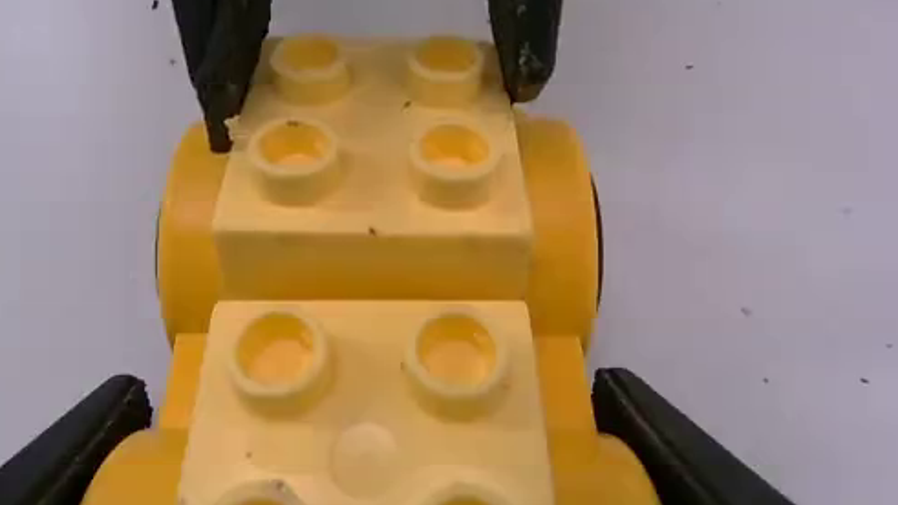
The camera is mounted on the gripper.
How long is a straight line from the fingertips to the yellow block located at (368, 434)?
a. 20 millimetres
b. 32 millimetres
b
